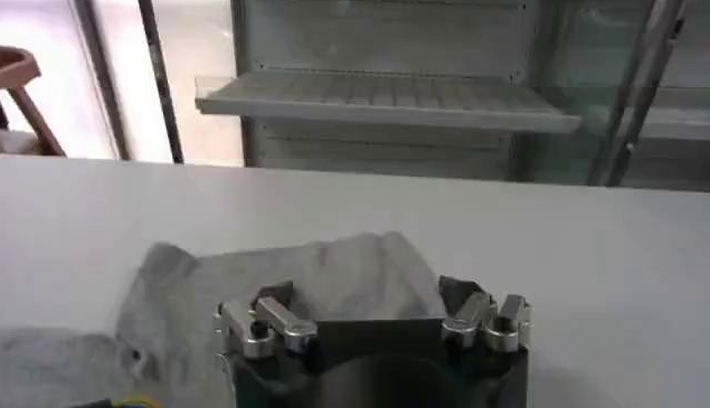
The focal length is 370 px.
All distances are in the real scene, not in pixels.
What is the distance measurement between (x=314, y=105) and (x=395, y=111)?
0.19 meters

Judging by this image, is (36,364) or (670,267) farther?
(670,267)

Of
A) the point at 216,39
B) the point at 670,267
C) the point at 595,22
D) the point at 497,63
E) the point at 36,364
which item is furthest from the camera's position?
the point at 216,39

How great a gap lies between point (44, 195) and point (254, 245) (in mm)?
211

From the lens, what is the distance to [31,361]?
17.4 cm

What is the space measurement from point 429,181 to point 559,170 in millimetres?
728

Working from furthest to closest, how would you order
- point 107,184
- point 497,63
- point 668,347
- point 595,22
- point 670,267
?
point 497,63 > point 595,22 > point 107,184 > point 670,267 > point 668,347

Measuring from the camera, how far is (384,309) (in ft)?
0.70

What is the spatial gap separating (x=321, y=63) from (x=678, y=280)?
1.12 metres

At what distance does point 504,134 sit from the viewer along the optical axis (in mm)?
1196

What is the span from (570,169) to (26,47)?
2077 millimetres

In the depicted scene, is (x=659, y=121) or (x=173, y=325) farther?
(x=659, y=121)

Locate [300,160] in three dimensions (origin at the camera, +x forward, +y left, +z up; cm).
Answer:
(131.4, 19.4, 15.3)

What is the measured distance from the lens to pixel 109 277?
0.23 m

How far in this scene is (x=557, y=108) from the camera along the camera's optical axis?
911mm

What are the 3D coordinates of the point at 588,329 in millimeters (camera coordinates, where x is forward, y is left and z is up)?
(203, -131, -70)

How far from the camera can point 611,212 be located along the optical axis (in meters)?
0.33

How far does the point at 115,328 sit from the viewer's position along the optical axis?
0.641 ft

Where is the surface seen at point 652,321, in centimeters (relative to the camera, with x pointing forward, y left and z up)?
(21.0, -17.3, -6.8)

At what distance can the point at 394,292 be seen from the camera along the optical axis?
226mm

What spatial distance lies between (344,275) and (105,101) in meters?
1.77

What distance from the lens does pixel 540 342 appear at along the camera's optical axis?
0.20m

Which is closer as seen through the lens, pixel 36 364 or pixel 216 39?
pixel 36 364
